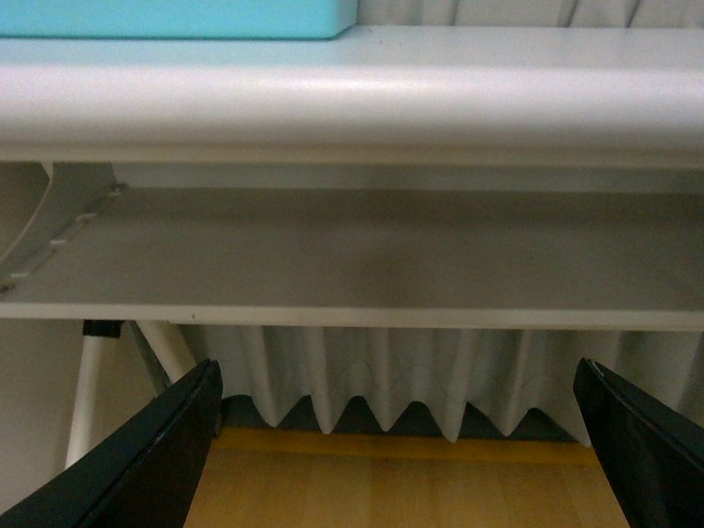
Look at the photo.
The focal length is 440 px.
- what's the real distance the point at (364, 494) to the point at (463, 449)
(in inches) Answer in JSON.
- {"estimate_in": 8.3}
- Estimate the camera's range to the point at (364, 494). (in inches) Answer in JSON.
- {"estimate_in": 30.7}
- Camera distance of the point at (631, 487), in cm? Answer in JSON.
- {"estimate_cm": 8.1}
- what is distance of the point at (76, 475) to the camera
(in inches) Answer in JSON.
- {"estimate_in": 2.6}
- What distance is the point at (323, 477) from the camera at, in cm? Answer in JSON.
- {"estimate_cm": 80.4}
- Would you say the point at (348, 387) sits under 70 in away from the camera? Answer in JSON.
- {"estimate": true}
